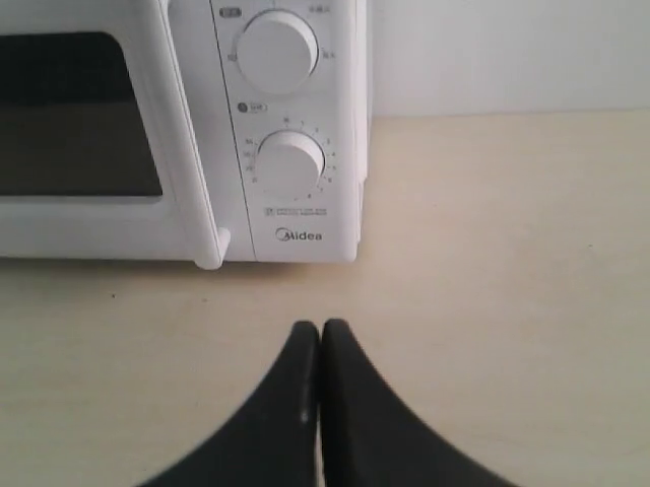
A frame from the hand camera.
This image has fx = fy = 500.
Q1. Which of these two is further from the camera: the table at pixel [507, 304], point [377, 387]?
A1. table at pixel [507, 304]

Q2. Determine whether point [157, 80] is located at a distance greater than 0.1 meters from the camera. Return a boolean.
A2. true

